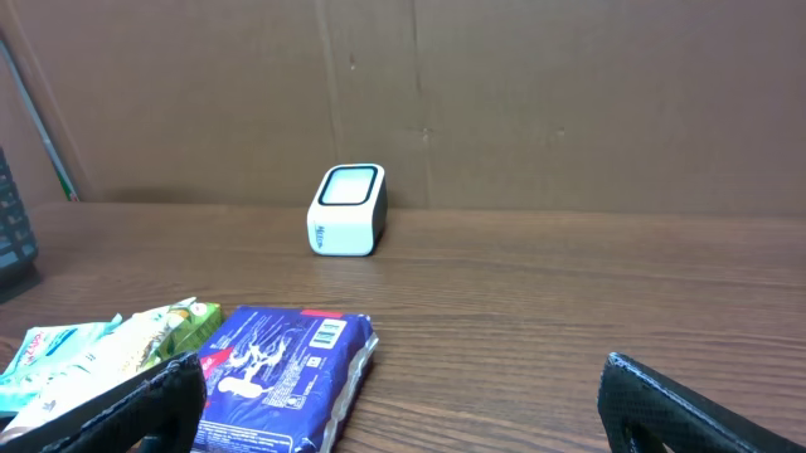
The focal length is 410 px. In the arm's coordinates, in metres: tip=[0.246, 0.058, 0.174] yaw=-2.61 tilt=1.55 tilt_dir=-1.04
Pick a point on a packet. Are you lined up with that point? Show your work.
Packet: pixel (54, 344)
Spot straight below the gripper: below the picture
Offset right in the picture ≈ -0.344 m
Offset up in the picture ≈ 0.222 m
Picture right, in the arm's axes = (cos(yaw), sin(yaw)) = (cos(-2.61), sin(-2.61)) = (-0.862, -0.507)
Picture up, in the arm's axes = (-sin(yaw), cos(yaw)) = (0.507, -0.862)
Move = offset right · picture right + offset up · picture up = -0.344 · (-0.862, -0.507) + 0.222 · (0.507, -0.862) = (0.409, -0.017) m
Target = tip + move = (0.246, 0.058) + (0.409, -0.017) = (0.655, 0.041) m
Distance to move = √(0.409² + (-0.017)²) = 0.409 m
Lined up (within 0.02 m)? 0.409 ≥ 0.02, so no
